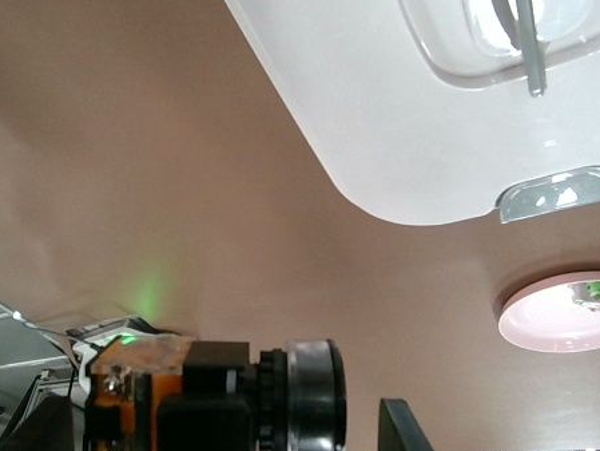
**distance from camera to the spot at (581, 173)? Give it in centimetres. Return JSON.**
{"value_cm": 30}

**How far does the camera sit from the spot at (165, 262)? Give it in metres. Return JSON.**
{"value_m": 0.66}

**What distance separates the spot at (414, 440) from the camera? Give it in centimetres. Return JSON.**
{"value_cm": 13}

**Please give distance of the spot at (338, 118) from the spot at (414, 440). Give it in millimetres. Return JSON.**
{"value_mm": 190}

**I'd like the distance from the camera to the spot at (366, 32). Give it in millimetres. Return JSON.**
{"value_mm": 241}

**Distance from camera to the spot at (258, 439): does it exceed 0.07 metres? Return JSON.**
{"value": true}

